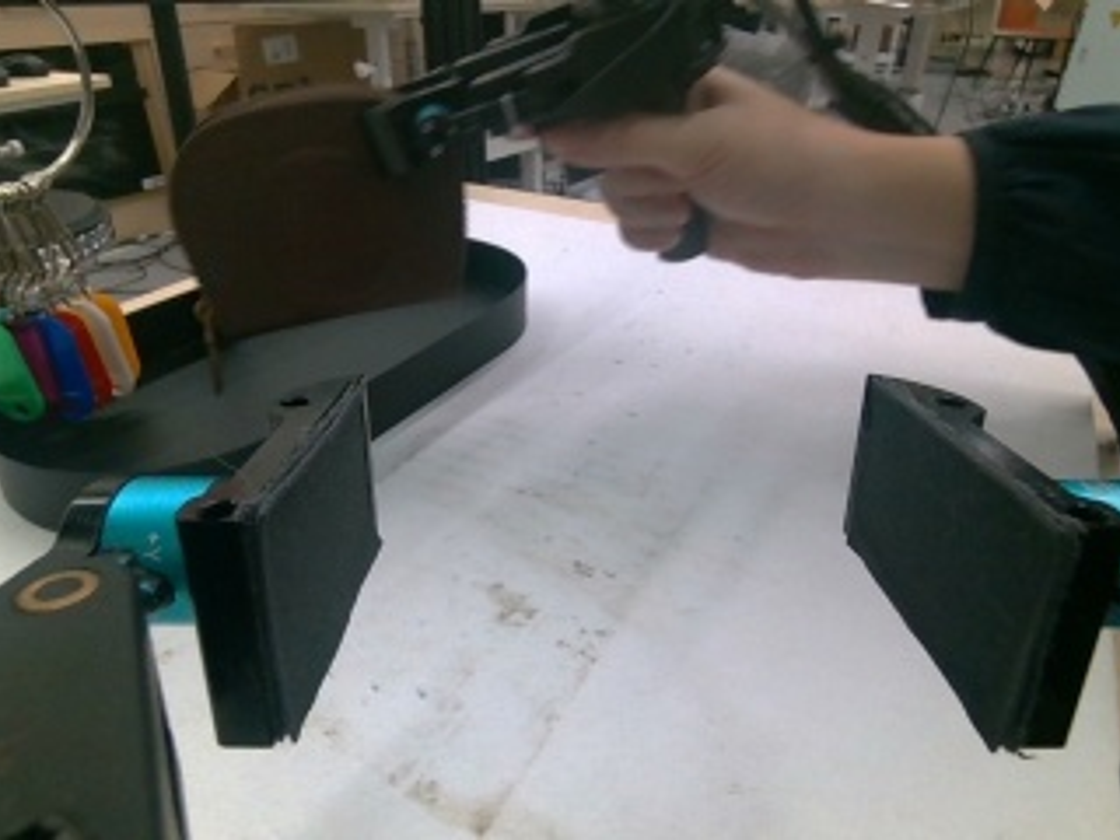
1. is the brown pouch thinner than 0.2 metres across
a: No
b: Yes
b: Yes
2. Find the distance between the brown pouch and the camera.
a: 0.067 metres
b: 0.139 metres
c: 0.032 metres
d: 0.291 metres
d: 0.291 metres
